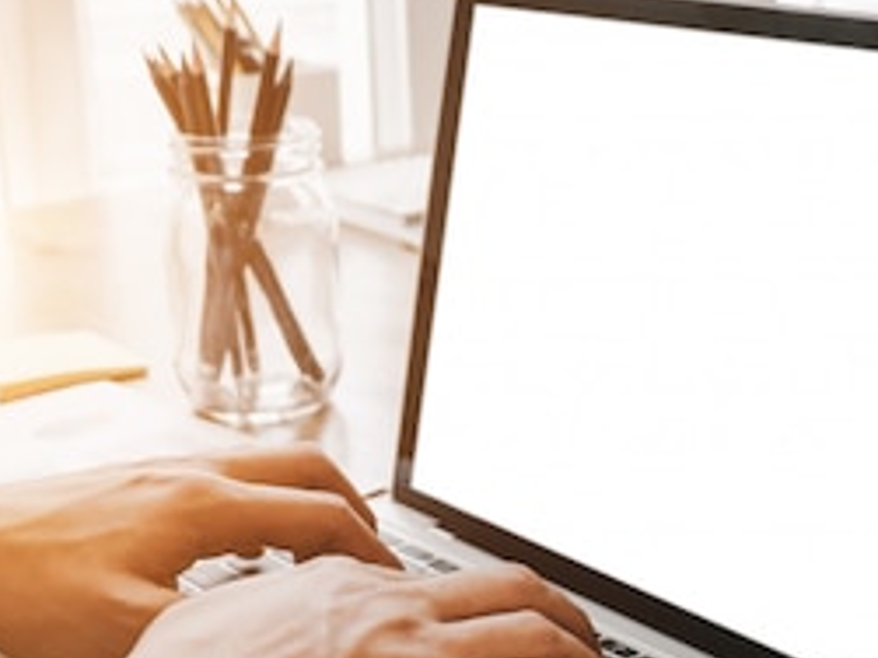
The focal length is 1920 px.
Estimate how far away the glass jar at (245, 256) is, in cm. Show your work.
Opposite edges: (239, 137), (247, 430)
Physical size ~ 18.2 cm
Size in the image = sqrt((247 - 239)**2 + (430 - 137)**2) = 293 px
Depth = focal length * physical size / size in the image = 1920 * 18.2 / 293 = 119.3 cm
